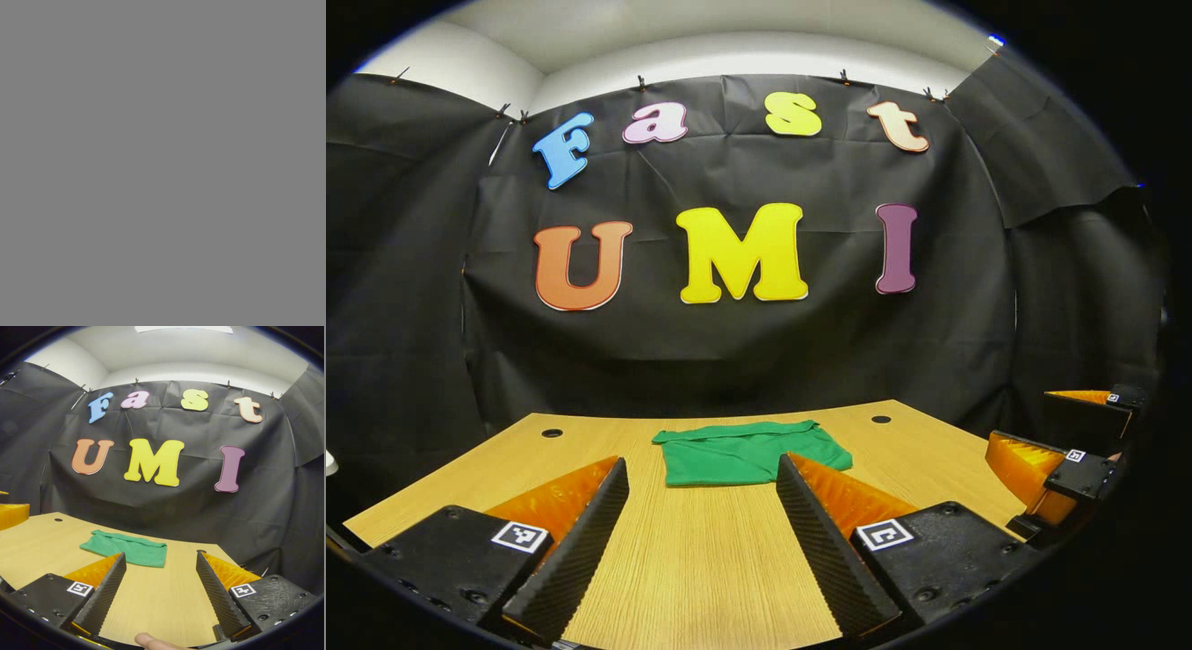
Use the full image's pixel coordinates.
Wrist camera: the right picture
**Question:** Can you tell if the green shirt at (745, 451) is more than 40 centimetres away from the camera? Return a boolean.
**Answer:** True

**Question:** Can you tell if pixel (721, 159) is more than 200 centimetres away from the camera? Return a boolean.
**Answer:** False

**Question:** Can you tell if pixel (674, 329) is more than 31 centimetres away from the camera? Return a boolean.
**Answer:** True

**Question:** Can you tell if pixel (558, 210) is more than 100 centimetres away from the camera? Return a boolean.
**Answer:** False

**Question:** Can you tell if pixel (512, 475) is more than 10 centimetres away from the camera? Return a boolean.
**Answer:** True

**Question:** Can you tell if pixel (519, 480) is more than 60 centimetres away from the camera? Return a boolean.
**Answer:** False

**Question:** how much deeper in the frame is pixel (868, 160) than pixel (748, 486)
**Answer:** 33.9 centimetres.

